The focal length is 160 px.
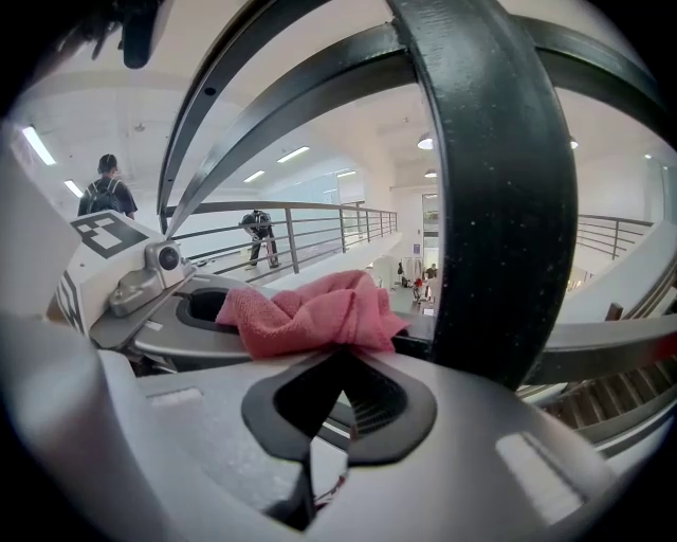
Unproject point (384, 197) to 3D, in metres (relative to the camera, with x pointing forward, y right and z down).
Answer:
(5.620, 1.503, -2.649)

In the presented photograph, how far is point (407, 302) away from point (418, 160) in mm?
5799

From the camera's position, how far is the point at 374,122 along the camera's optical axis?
326.1cm

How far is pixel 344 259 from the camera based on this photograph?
8.326ft

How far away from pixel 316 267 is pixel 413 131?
4703 millimetres

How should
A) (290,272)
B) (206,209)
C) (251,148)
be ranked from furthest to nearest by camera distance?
(290,272)
(206,209)
(251,148)

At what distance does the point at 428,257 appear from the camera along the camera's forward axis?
6.75 meters

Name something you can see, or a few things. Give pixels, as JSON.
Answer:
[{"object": "post", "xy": [497, 179]}]

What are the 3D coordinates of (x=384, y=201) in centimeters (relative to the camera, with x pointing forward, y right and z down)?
(566.1, 150.6, -249.4)

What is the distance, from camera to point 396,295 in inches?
258.87

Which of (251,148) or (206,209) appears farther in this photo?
(206,209)

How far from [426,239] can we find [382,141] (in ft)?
14.40

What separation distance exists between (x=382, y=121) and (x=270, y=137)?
4940 millimetres

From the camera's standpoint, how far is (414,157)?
516.3 cm

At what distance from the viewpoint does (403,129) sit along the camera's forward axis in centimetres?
348.8

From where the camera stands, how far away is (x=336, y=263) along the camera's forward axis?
92.53 inches

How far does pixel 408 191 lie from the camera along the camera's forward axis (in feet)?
20.54

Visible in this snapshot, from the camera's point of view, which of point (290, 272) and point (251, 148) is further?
point (290, 272)
